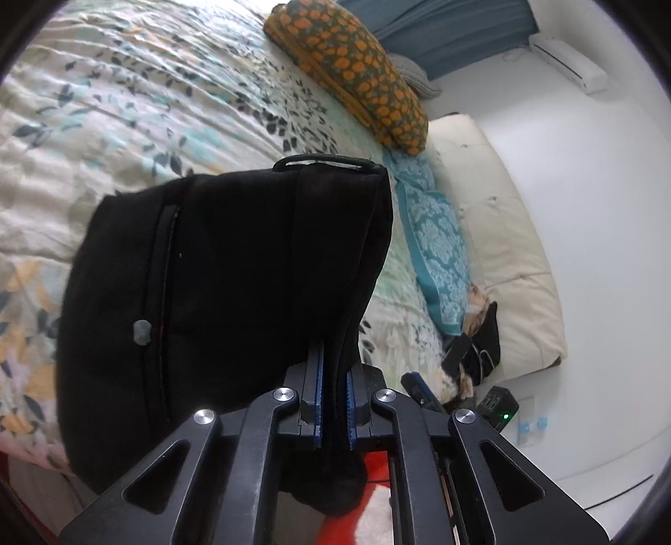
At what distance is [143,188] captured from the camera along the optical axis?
0.228 meters

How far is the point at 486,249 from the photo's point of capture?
106.0cm

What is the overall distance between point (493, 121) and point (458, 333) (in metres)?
1.616

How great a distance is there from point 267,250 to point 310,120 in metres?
0.721

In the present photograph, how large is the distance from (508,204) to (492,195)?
9.7 centimetres

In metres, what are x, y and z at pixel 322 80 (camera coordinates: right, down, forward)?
(-0.037, -0.790, 0.820)

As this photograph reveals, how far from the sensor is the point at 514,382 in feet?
3.000

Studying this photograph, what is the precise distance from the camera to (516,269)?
0.946m

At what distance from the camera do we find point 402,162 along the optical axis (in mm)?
1148

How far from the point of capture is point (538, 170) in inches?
42.47

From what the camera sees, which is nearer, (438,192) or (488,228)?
(488,228)

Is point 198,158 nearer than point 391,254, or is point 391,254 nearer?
point 198,158

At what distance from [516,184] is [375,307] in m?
1.303

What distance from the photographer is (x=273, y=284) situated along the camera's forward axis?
0.127 metres

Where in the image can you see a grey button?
(142, 332)

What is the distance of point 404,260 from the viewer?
821 mm

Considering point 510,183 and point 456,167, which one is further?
point 456,167

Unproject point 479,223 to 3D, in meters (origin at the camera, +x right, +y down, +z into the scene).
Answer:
(0.726, -0.264, 1.105)

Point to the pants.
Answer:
(218,302)
